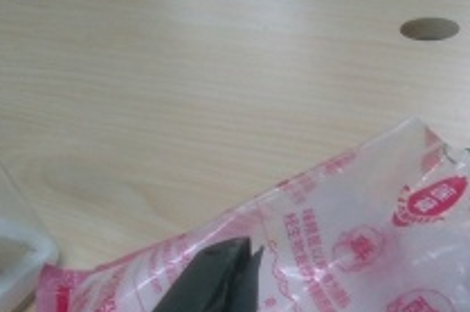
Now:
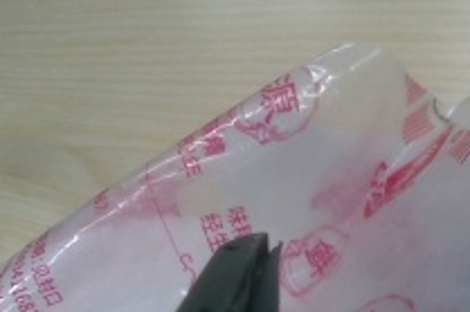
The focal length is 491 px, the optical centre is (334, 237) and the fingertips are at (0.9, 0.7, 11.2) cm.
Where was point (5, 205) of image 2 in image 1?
[72, 221]
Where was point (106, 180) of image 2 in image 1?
[165, 211]
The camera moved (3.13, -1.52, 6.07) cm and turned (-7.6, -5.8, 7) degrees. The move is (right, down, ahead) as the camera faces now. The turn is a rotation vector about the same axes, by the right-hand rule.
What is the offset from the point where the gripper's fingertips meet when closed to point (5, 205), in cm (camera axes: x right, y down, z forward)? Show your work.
In image 1: (72, 221)
Lens distortion: small
Corrected for the turn = (72, 221) rotated by (7.6, 5.8, -7) degrees = (127, 186)
Shift in x = 127 − 5 = 122 px
Pixels from centre = 127 − 334 = -207 px
Depth = (focal length × move right − pixels from centre × move ahead) ÷ shift = (491 × 3.13 − (-207) × 6.07) ÷ 122 = (1536.83 − (-1256.49)) ÷ 122 = 2793.32 ÷ 122 = 22.9 cm
Right of the camera ≈ -15.5 cm
Down from the camera ≈ -1.5 cm
Offset = (right, down, depth) − fingertips = (-15.5, -1.5, 22.9) − (0.9, 0.7, 11.2) = (-16.4, -2.2, 11.7) cm
Between the fingers? no
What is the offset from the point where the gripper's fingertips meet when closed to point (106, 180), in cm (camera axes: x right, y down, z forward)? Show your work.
In image 1: (165, 211)
Lens distortion: small
Corrected for the turn = (165, 211) rotated by (7.6, 5.8, -7) degrees = (211, 164)
Shift in x = 211 − 106 = 105 px
Pixels from centre = 211 − 334 = -123 px
Depth = (focal length × move right − pixels from centre × move ahead) ÷ shift = (491 × 3.13 − (-123) × 6.07) ÷ 105 = (1536.83 − (-746.61)) ÷ 105 = 2283.44 ÷ 105 = 21.7 cm
Right of the camera = (x − centre x) × depth ÷ focal length = (106 − 334) × 21.7 ÷ 491 = -10.1 cm
Down from the camera = (y − centre y) × depth ÷ focal length = (180 − 237) × 21.7 ÷ 491 = -2.5 cm
Offset = (right, down, depth) − fingertips = (-10.1, -2.5, 21.7) − (0.9, 0.7, 11.2) = (-11.0, -3.2, 10.5) cm
Between the fingers? no
